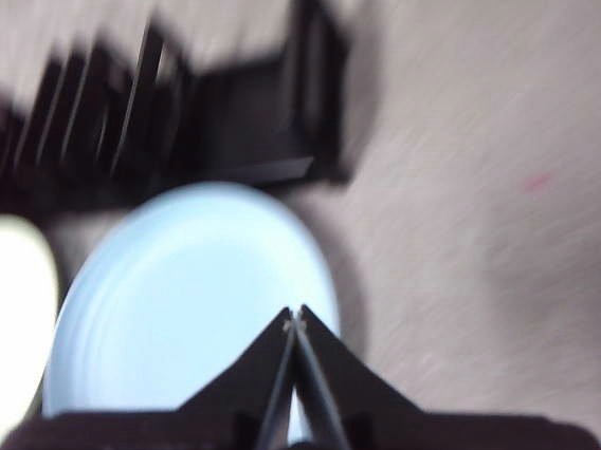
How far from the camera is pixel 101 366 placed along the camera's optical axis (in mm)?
320

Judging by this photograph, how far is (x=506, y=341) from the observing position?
0.745 feet

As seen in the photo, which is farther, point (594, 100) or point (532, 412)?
point (594, 100)

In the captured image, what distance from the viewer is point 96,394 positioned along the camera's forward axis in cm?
31.1

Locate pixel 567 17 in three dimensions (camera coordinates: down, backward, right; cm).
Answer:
(-11.7, -27.1, 15.0)

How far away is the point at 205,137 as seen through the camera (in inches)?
13.98

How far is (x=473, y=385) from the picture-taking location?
0.744ft

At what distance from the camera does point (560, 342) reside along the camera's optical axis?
0.218 meters

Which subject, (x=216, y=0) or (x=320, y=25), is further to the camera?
(x=216, y=0)

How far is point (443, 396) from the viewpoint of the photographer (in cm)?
23.0

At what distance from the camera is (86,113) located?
314 mm

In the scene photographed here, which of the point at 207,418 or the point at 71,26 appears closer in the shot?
the point at 207,418

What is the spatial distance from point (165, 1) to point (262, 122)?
20.9 centimetres

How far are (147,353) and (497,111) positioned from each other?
0.265 meters

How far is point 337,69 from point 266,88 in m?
0.076

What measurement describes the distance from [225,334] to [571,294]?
0.191 metres

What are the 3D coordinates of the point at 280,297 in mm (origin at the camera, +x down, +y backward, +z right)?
(44, -287, -12)

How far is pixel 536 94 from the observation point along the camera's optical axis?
0.863 ft

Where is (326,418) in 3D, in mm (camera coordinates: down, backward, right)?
(34, -84, 5)

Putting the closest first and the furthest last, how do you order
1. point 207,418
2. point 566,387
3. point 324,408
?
point 207,418 → point 324,408 → point 566,387

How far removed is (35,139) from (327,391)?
317 millimetres

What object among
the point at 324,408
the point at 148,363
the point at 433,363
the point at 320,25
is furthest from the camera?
the point at 148,363

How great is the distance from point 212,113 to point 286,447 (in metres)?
0.315
